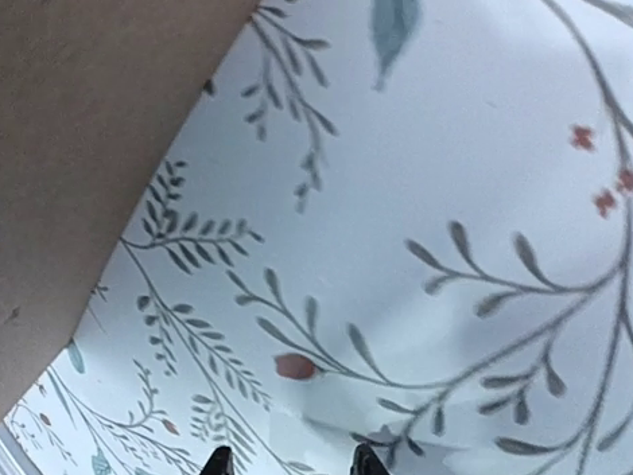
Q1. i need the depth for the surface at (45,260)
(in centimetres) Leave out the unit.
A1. 8.8

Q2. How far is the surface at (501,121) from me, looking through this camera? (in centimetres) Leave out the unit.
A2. 6.8

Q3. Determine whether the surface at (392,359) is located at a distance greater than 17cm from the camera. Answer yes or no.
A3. No.

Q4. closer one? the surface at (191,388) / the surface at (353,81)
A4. surface at (353,81)

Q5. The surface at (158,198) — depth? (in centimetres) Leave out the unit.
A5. 10.6

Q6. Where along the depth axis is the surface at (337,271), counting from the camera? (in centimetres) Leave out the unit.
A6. 8.9

